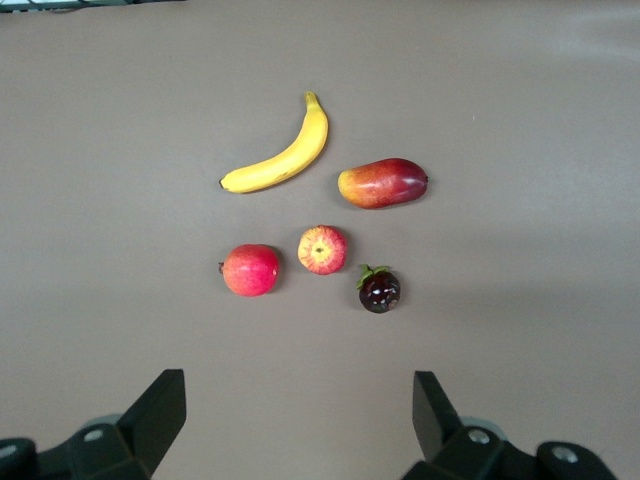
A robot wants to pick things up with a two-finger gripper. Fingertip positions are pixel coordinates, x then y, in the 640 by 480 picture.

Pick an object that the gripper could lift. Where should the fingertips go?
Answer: [[303, 225], [345, 272]]

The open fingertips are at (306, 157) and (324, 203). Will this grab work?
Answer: No

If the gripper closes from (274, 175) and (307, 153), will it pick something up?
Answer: No

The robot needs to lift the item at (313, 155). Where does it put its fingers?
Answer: [[276, 150], [304, 178]]

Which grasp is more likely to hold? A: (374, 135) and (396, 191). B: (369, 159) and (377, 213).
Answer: B

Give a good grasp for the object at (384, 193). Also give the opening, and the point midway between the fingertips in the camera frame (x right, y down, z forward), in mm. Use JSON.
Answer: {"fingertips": [[376, 155], [388, 213]], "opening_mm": 84, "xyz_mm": [84, -84, 547]}

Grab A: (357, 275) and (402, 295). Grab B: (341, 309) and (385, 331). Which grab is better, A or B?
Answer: A

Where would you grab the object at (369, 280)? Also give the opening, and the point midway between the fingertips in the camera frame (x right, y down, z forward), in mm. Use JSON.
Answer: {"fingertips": [[350, 291], [406, 285]], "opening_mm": 81, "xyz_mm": [81, 64, 565]}

